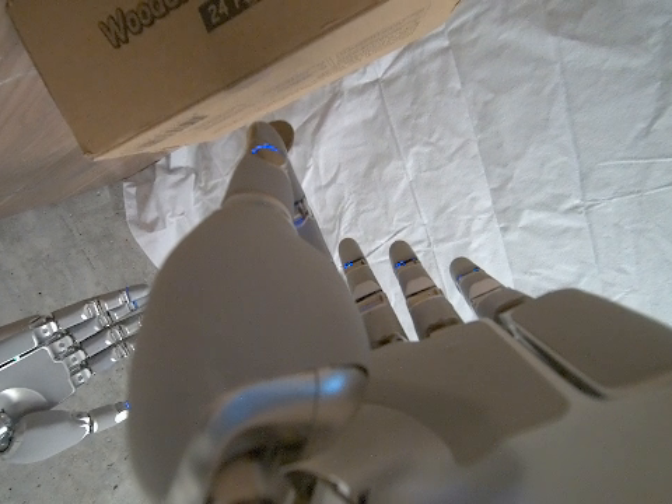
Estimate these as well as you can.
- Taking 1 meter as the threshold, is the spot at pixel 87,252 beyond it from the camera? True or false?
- false
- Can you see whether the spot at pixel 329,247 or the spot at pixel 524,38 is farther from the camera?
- the spot at pixel 329,247
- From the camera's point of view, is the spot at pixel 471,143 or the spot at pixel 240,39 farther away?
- the spot at pixel 471,143
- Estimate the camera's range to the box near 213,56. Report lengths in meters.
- 0.135 meters
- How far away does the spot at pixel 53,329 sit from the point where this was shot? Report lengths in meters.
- 0.292 meters
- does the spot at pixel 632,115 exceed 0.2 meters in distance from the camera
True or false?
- true
